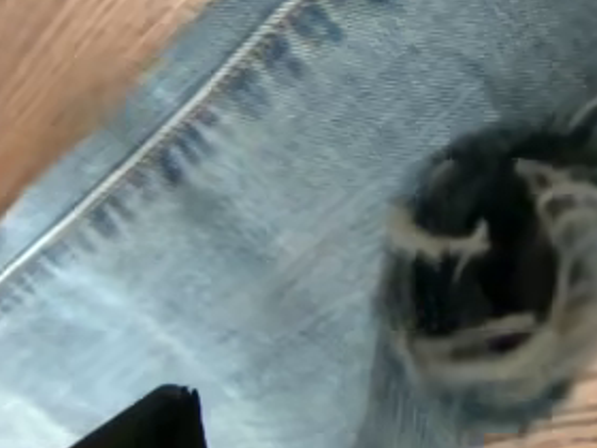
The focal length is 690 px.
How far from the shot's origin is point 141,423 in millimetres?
84

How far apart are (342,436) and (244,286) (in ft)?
0.178

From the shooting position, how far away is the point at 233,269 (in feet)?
0.601

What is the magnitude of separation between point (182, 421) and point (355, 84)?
6.5 centimetres

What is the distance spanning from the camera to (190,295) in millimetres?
202

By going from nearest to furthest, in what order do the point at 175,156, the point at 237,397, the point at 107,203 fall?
the point at 175,156, the point at 107,203, the point at 237,397

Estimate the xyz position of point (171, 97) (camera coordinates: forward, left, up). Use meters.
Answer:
(0.157, 0.027, 0.028)

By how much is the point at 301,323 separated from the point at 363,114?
70mm

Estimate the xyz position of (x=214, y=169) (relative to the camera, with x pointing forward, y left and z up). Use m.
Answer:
(0.163, 0.019, 0.013)

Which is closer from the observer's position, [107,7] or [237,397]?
[107,7]

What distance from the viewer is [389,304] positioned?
0.153m

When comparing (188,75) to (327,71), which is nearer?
(327,71)

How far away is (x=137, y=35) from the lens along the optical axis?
15.1 cm

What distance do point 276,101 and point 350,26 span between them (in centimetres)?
2.6

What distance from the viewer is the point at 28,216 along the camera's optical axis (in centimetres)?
22.5

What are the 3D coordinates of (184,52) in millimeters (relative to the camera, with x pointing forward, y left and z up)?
(146, 23, 36)

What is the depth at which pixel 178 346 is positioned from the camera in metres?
0.224

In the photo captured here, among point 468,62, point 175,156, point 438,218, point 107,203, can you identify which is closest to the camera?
point 468,62

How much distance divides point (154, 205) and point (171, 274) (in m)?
0.024

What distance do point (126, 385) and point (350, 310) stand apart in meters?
0.124

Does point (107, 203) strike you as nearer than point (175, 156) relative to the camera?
No

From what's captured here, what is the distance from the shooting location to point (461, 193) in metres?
0.125

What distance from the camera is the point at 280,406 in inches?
8.34
